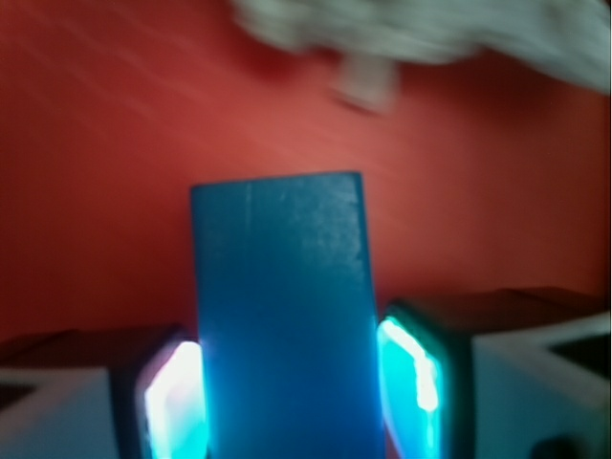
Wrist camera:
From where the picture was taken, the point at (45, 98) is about 71 mm away.
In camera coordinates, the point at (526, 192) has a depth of 84 mm.
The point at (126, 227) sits 76 mm from the camera.
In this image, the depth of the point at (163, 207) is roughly 77 mm.
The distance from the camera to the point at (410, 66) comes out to 80 mm.
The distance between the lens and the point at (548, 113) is 84 mm.
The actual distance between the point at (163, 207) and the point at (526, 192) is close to 98 mm.
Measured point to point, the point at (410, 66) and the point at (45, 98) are 92 mm apart.
